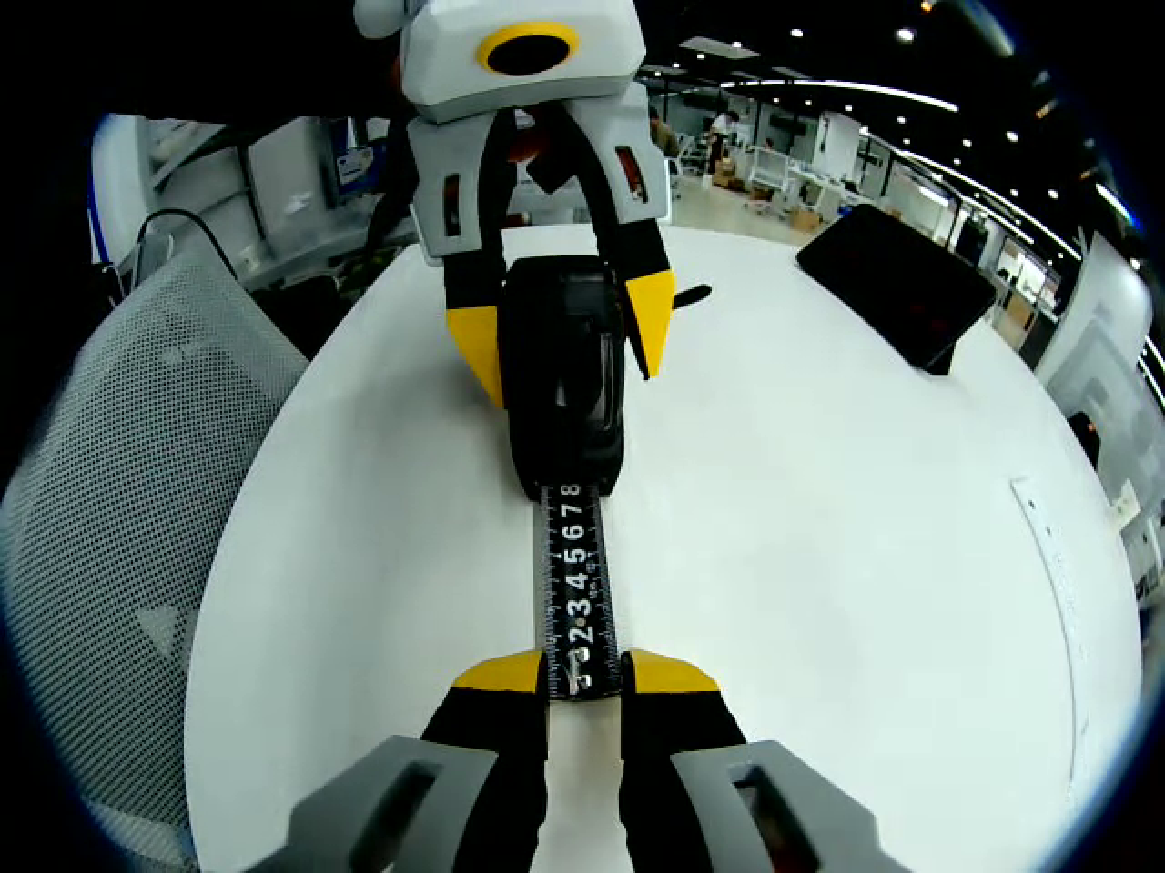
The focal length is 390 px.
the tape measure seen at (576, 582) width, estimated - 22 mm
